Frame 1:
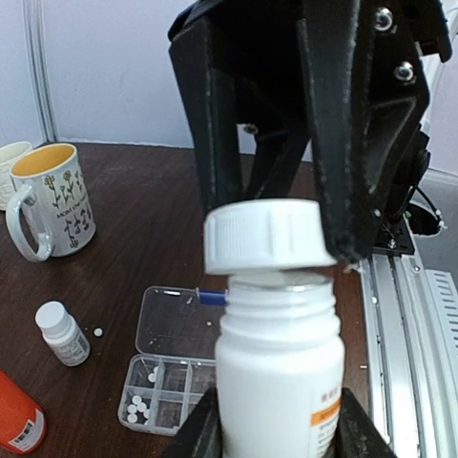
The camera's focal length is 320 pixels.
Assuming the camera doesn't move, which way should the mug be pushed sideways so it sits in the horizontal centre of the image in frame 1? right
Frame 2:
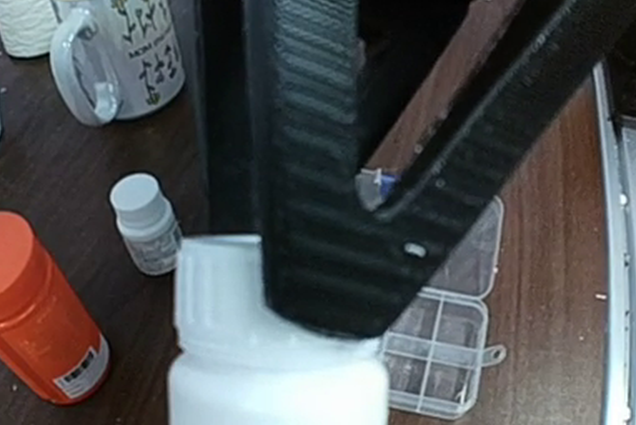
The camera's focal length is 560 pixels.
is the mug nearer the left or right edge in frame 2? left
